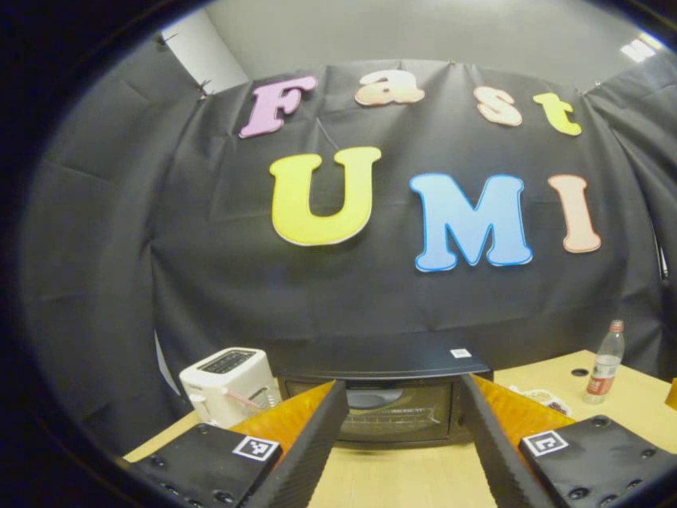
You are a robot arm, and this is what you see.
range to the electric oven at x=384, y=394	0.319 metres
camera-to-point at x=227, y=265 distance	0.810 metres
closer one (the point at x=411, y=460, the point at x=526, y=260)	the point at x=411, y=460
the electric oven at x=384, y=394–the point at x=526, y=260 distance	0.660 metres
the point at x=335, y=211 depth	0.791 metres
